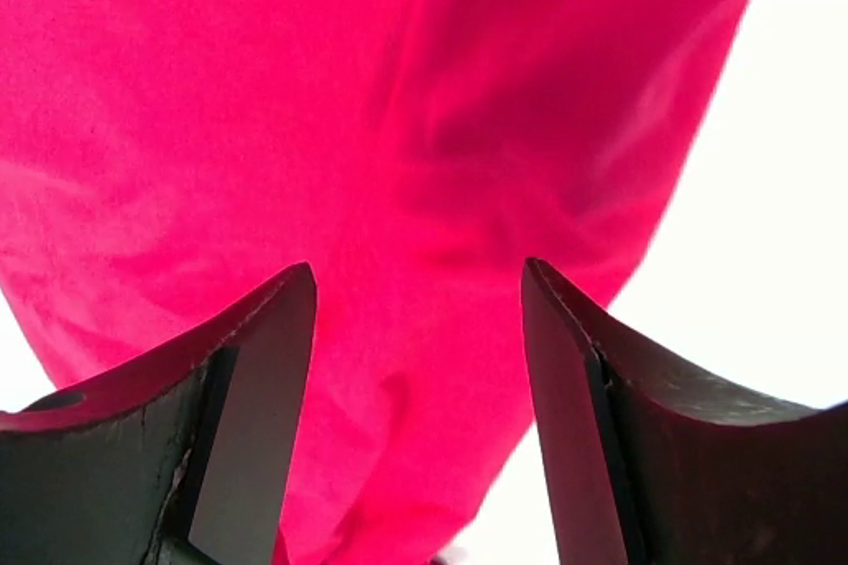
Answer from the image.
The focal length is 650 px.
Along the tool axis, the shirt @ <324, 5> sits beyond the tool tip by 5.1 cm.
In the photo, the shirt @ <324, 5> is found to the left of the gripper.
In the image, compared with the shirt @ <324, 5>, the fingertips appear lower.
